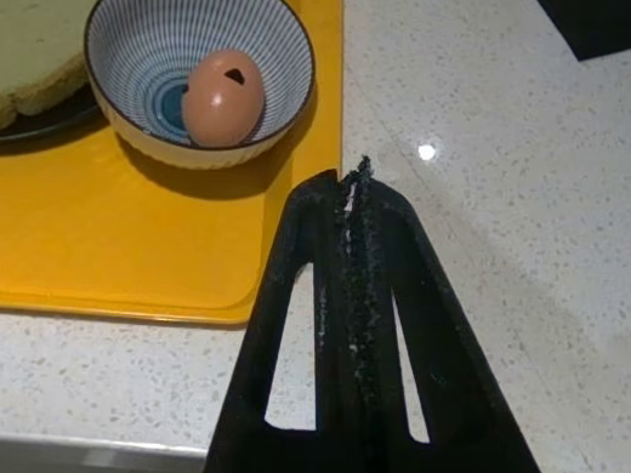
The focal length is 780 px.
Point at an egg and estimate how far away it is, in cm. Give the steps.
Pixel: (225, 90)
Edge pixels: (222, 50), (222, 146)
Apparent span = 146 - 50 = 96 px
Physical span ≈ 4.5 cm
Distance = focal length * physical span / apparent span = 780 * 4.5 / 96 = 36.6 cm
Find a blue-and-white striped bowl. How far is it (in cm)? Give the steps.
Pixel: (187, 9)
Edge pixels: (87, 66), (313, 66)
Apparent span = 313 - 87 = 226 px
Physical span ≈ 10.7 cm
Distance = focal length * physical span / apparent span = 780 * 10.7 / 226 = 36.9 cm
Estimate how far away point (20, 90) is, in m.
0.394
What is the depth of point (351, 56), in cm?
45.5
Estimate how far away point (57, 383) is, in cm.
33.3
